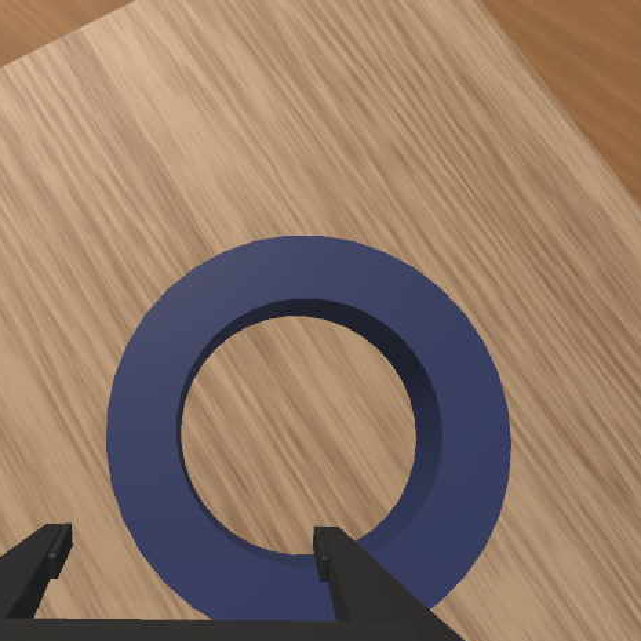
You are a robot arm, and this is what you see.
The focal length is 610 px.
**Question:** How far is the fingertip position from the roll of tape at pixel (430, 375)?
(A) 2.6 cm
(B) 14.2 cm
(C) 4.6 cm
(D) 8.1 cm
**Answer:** D

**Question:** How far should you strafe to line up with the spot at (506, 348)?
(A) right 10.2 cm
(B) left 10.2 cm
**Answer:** A

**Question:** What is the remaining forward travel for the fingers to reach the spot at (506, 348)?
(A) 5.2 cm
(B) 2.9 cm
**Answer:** A

